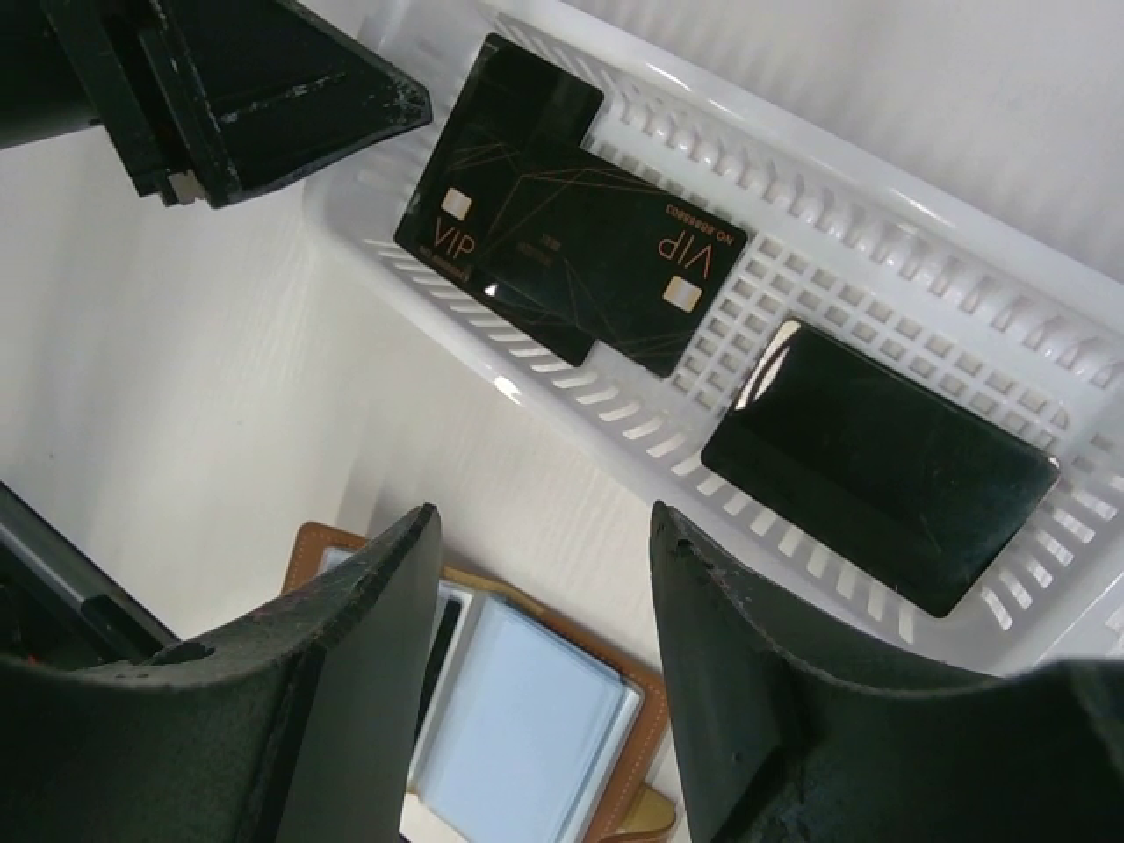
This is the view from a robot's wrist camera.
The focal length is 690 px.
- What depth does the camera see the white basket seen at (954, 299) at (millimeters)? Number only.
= 196
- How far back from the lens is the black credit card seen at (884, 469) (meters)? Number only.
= 0.20
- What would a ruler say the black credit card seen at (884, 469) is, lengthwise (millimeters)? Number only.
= 86
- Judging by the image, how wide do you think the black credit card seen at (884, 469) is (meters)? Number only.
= 0.05
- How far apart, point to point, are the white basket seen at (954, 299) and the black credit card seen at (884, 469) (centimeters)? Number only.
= 5
